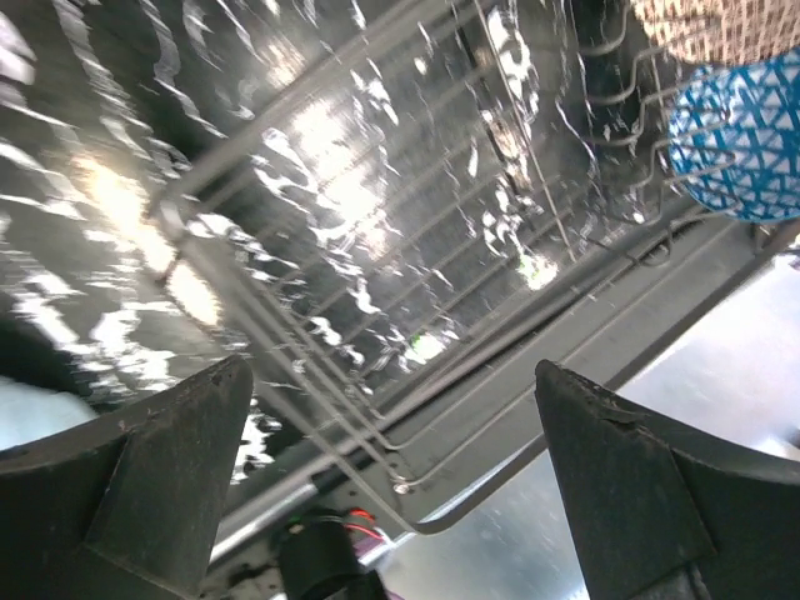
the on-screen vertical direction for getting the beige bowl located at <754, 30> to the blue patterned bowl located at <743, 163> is down
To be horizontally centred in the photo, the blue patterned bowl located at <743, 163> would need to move left.
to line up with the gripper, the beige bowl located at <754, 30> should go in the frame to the left.
